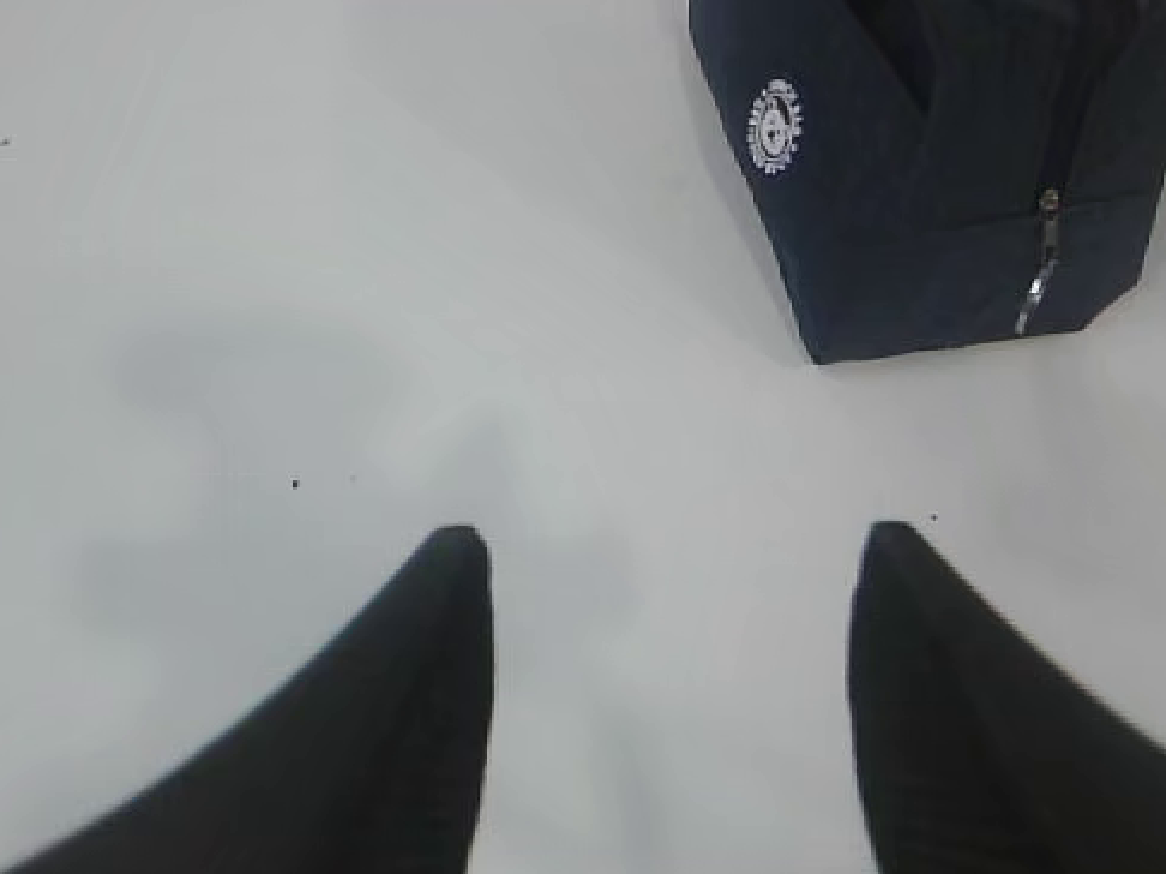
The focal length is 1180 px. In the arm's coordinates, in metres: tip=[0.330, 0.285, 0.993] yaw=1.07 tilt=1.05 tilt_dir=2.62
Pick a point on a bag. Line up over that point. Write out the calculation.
Bag: at (960, 73)
Going straight down, the gripper lands: below the picture
Offset right in the picture: about 0.083 m
Offset up in the picture: about 0.200 m
Picture right, in the arm's axes = (cos(yaw), sin(yaw)) = (cos(1.07), sin(1.07)) = (0.480, 0.877)
Picture up, in the arm's axes = (-sin(yaw), cos(yaw)) = (-0.877, 0.480)
Move = offset right * picture right + offset up * picture up = 0.083 * (0.480, 0.877) + 0.200 * (-0.877, 0.480) = (-0.136, 0.169) m
Target = tip + move = (0.330, 0.285) + (-0.136, 0.169) = (0.194, 0.454) m
Length of the move = sqrt((-0.136)^2 + 0.169^2) = 0.217 m
Lined up before the move (within 0.02 m)? 0.217 >= 0.02, so no
